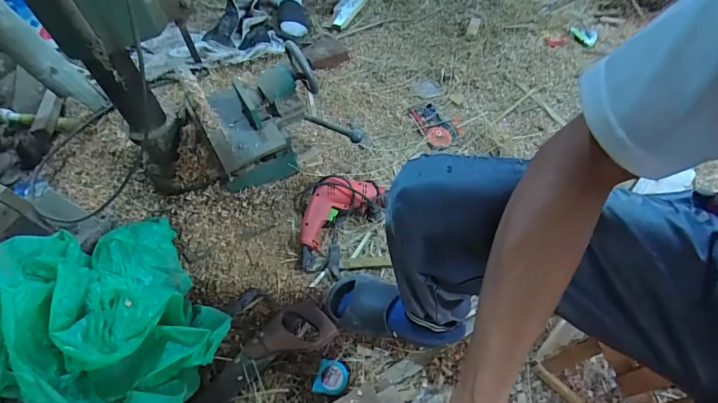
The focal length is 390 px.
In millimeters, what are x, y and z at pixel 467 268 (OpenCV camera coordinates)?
(109, 67, 389)

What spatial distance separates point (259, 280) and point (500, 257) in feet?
1.935

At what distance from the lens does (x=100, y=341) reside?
1.748 feet

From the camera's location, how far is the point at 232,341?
29.63 inches

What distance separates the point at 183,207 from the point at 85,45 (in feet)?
1.171

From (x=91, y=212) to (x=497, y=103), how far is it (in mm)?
1073

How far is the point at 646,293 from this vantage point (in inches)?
15.19

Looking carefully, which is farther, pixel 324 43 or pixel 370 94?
pixel 324 43

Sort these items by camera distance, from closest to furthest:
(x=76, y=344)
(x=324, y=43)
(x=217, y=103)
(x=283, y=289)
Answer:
(x=76, y=344) → (x=283, y=289) → (x=217, y=103) → (x=324, y=43)

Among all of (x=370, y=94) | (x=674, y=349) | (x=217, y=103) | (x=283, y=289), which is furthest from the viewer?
(x=370, y=94)

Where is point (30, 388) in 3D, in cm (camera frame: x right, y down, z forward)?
(-41.3, 23.6, 48.5)

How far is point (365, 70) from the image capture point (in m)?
1.206

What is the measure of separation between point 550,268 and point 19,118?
1359 mm

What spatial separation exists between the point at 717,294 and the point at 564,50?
1076 millimetres

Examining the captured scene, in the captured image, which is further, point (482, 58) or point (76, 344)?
point (482, 58)

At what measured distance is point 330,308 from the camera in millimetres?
728

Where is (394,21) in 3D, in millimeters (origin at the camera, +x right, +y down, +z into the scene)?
(126, -643, 1374)

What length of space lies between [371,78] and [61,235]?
0.880m

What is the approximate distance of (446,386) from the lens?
2.339 ft

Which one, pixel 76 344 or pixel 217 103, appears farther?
pixel 217 103

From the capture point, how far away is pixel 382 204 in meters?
0.896

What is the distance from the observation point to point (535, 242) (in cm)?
29.9

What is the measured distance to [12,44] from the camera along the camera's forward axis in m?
0.842
